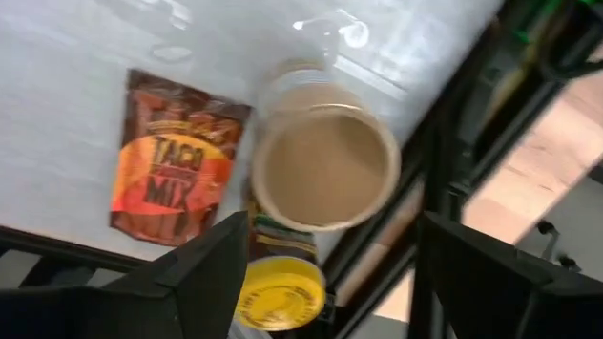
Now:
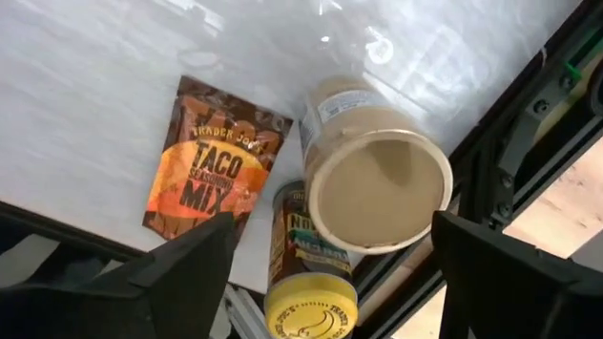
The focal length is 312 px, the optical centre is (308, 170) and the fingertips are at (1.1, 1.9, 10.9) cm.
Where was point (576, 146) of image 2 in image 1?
[533, 112]
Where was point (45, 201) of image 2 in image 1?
[10, 213]
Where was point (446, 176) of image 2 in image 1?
[392, 149]
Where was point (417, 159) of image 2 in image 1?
[362, 135]
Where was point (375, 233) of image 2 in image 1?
[328, 211]
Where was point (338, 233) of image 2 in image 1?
[291, 214]
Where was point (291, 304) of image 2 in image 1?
[253, 289]
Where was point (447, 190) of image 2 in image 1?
[394, 163]
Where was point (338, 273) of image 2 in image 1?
[302, 255]
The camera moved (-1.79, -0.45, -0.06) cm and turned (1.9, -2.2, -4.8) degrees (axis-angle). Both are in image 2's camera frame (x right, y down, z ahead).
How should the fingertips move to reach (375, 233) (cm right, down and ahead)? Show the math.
In image 1: (328, 211)
Lens distortion: small
Corrected for the turn = (328, 211) rotated by (-1.9, 2.2, 4.8) degrees = (336, 224)
Disparity in x = 336 - 375 = -39 px
Pixels from centre = 336 - 308 = 28 px
Depth = (focal length * move right - pixels from centre * move ahead) / disparity = (312 * (-1.79) - 28 * (-0.06)) / (-39) = (-558.48 - (-1.68)) / (-39) = -556.8 / (-39) = 14.3 cm
Right of the camera = (x - centre x) * depth / focal length = (375 - 308) * 14.3 / 312 = 3.1 cm
Down from the camera = (y - centre y) * depth / focal length = (233 - 170) * 14.3 / 312 = 2.9 cm
Offset = (right, down, depth) - fingertips = (3.1, 2.9, 14.3) - (1.1, 1.9, 10.9) = (2.0, 1.0, 3.4) cm
Is that point where the fingertips would close? no
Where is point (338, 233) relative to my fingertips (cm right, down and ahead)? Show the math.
In image 1: (291, 214)
Lens distortion: small
Corrected for the turn = (291, 214) rotated by (-1.9, 2.2, 4.8) degrees = (299, 223)
Disparity in x = 299 - 338 = -39 px
Pixels from centre = 299 - 308 = -9 px
Depth = (focal length * move right - pixels from centre * move ahead) / disparity = (312 * (-1.79) - (-9) * (-0.06)) / (-39) = (-558.48 - 0.54) / (-39) = -559.02 / (-39) = 14.3 cm
Right of the camera = (x - centre x) * depth / focal length = (338 - 308) * 14.3 / 312 = 1.4 cm
Down from the camera = (y - centre y) * depth / focal length = (233 - 170) * 14.3 / 312 = 2.9 cm
Offset = (right, down, depth) - fingertips = (1.4, 2.9, 14.3) - (1.1, 1.9, 10.9) = (0.3, 1.0, 3.4) cm
Is that point where the fingertips would close? no
